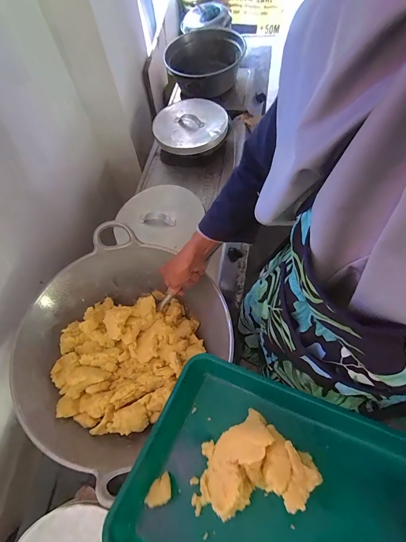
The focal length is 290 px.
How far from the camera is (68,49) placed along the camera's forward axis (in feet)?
3.108

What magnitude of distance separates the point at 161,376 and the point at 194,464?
0.645 ft

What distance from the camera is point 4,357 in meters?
0.664

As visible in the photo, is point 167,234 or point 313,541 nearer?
point 313,541

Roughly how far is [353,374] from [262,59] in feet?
4.893

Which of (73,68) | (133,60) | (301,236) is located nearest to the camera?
(301,236)

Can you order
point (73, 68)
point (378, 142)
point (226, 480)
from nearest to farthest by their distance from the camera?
point (378, 142) → point (226, 480) → point (73, 68)

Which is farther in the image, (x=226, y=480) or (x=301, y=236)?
(x=226, y=480)

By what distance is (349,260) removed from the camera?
228 mm

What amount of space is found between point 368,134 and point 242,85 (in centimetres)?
118.1

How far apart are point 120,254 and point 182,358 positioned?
286 mm

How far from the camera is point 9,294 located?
700mm

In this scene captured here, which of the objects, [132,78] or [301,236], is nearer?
[301,236]

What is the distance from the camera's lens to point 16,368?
0.566 m

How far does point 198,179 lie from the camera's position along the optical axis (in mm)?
938

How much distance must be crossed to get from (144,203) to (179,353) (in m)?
0.427

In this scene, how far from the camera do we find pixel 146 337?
621mm

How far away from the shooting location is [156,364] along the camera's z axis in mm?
615

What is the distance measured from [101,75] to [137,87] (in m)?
0.219

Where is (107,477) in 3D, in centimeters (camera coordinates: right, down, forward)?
(-16.1, 34.7, 48.1)

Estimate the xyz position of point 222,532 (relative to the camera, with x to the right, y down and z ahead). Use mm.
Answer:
(25, 336, 368)

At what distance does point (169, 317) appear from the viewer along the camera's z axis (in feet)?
2.107

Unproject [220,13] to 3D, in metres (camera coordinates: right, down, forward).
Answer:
(0.074, -1.114, 1.237)
